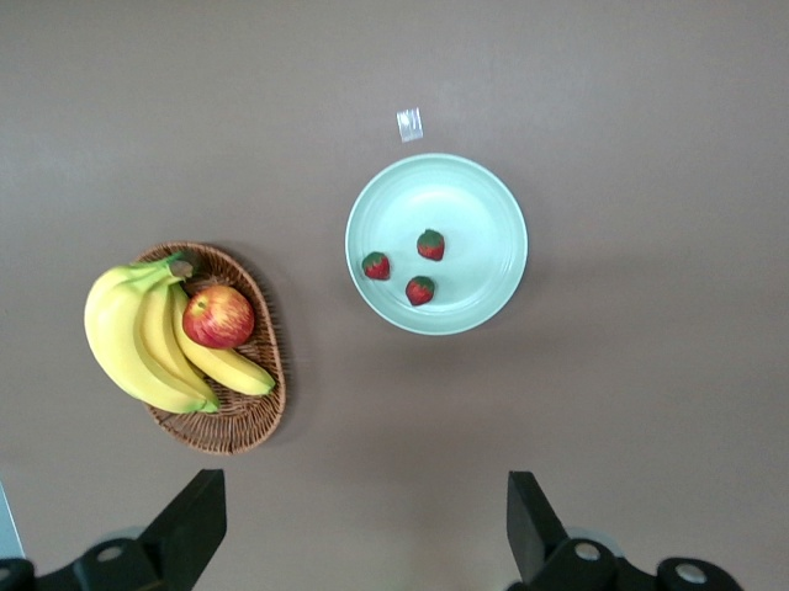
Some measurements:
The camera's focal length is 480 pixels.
camera to the strawberry at (421, 289) distance pls
Measure in inches. 20.9 inches
I'm trying to aim at the strawberry at (421, 289) — tell me the sideways and up/down shift. Measure in inches. right 1.4 inches, up 1.7 inches
How far is the plate at (445, 193) laterally from where the fingertips are (inches)? right 2.4 inches
How far above or below the gripper's pointing line is the plate at (445, 193) in the wrist camera image (inches)? up 5.8 inches
